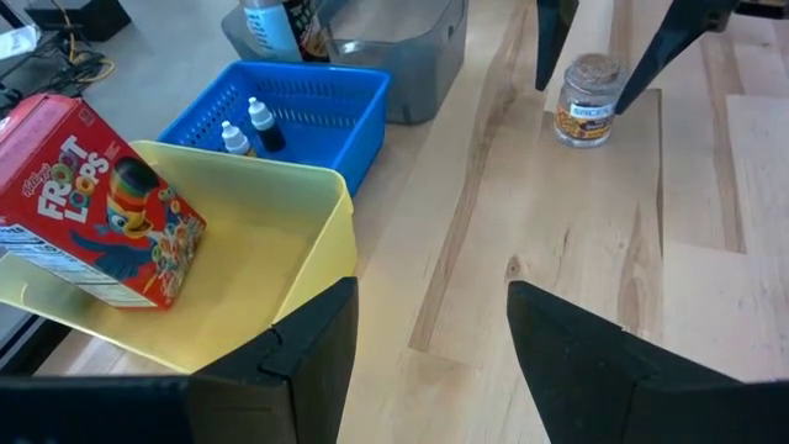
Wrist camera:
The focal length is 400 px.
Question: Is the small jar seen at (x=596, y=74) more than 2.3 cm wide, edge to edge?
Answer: Yep.

